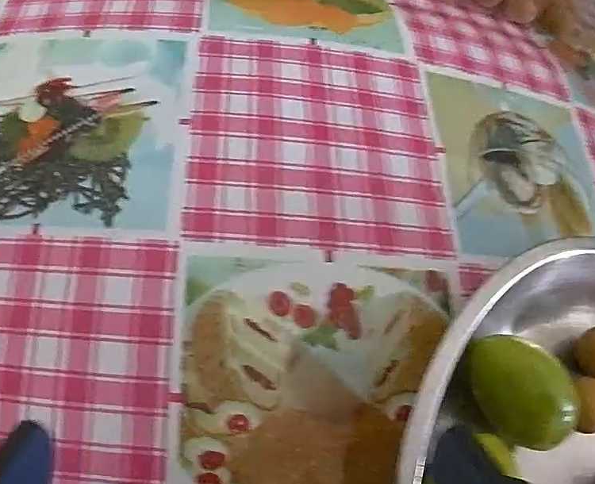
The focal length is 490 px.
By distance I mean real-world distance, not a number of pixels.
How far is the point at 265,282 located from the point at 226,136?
7.2 centimetres

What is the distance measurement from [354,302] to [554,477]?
0.124 meters

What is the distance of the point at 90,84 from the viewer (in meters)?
0.215

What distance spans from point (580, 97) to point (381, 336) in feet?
0.793

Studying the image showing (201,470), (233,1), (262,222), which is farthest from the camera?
(233,1)

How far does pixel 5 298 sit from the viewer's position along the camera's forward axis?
163 mm

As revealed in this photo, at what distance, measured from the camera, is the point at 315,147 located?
0.223 metres

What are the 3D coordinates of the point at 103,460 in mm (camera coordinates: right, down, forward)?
(-66, 76, 148)

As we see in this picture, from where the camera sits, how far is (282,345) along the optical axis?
0.180 meters

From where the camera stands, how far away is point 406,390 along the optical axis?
7.16 inches

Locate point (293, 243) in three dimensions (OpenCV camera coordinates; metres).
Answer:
(-0.002, 0.001, 0.198)

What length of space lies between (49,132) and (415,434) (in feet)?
0.645

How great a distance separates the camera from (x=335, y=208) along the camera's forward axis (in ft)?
0.693

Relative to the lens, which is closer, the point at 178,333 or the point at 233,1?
the point at 178,333

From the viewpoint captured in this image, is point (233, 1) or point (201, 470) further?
point (233, 1)

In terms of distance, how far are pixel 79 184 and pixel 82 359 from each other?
0.076 meters

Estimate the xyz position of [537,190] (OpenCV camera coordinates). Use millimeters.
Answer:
(133, -30, 245)

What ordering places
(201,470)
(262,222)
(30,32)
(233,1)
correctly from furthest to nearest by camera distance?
(233,1) > (30,32) > (262,222) > (201,470)

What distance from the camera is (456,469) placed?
9.9 cm

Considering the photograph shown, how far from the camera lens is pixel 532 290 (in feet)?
0.630

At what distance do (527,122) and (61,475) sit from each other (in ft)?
0.975

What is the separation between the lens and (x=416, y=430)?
0.471 ft

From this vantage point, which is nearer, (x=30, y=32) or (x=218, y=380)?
(x=218, y=380)
